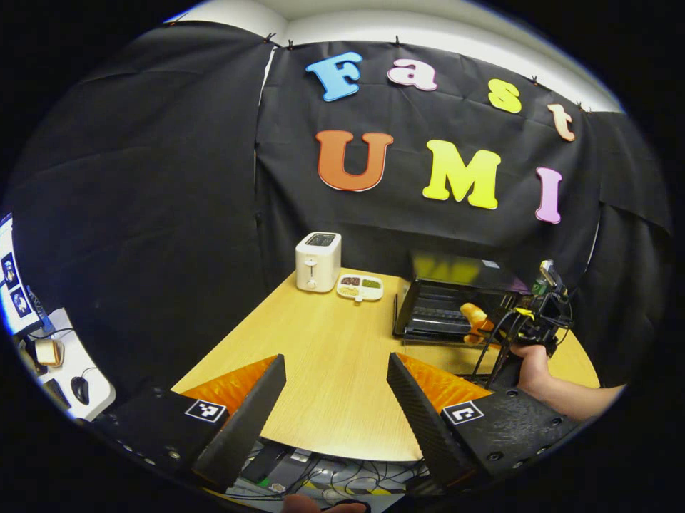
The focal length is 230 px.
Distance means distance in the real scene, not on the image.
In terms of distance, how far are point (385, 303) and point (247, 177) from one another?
0.708 m

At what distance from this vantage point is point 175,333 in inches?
22.94

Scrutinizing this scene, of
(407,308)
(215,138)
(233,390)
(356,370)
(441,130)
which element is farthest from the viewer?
(441,130)

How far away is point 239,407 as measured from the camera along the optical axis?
7.1cm

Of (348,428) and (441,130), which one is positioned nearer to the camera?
(348,428)

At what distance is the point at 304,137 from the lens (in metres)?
0.782

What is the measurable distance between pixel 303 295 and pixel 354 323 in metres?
0.190

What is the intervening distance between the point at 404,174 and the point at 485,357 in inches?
28.81

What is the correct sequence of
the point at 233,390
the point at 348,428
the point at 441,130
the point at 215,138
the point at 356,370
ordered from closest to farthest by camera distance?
the point at 233,390
the point at 348,428
the point at 356,370
the point at 215,138
the point at 441,130

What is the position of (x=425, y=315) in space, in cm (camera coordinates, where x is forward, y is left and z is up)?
(50.9, -20.1, -16.1)

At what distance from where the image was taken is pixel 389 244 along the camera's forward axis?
34.52 inches

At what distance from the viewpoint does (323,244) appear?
675 millimetres

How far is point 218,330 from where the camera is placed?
780mm

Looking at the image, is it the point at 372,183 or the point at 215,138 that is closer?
the point at 215,138

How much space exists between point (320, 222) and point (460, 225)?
0.557 meters

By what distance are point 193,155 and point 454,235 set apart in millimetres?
977

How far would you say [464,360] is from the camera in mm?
409

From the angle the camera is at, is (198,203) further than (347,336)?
Yes

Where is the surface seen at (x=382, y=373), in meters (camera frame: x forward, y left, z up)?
(0.385, -0.077, -0.259)

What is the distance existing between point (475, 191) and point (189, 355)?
1313 mm

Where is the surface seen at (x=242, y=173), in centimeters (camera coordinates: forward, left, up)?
(74.2, 37.0, 35.4)

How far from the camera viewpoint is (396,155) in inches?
30.33

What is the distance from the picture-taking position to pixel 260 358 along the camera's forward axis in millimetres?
398
